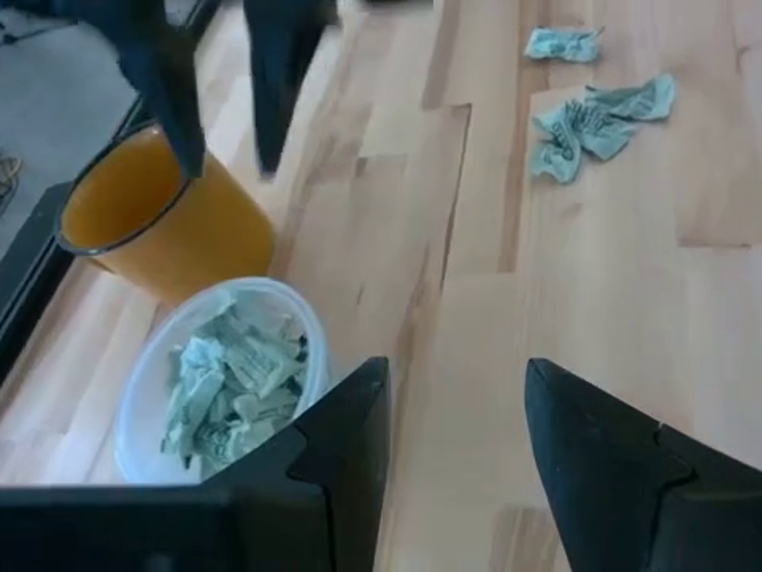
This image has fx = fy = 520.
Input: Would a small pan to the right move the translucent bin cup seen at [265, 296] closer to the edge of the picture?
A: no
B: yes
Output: B
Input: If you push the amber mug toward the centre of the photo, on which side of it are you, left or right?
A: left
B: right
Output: A
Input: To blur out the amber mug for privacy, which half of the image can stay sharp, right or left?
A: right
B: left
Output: A
